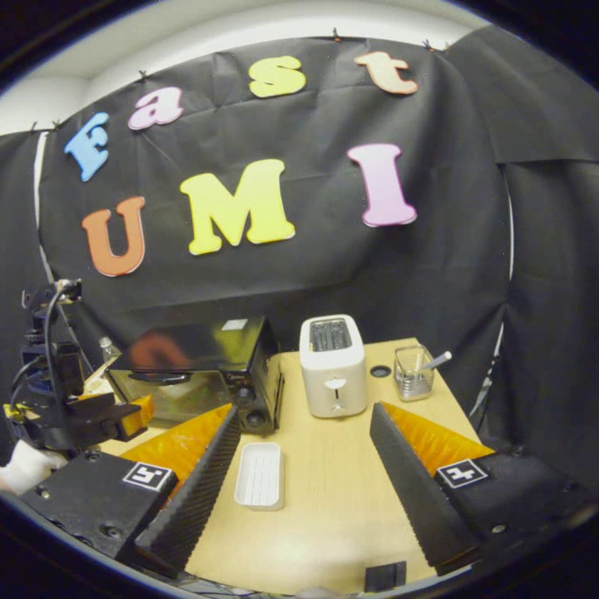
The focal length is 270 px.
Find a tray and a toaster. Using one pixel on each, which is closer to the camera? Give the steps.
Tray: at (260, 473), depth ≈ 37.5 cm
Toaster: at (332, 364), depth ≈ 45.4 cm
Compare the depths: 37.5 < 45.4
Closer to the camera: tray
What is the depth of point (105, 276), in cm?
87.5
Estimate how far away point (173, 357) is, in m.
0.480
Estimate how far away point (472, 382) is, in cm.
87.9
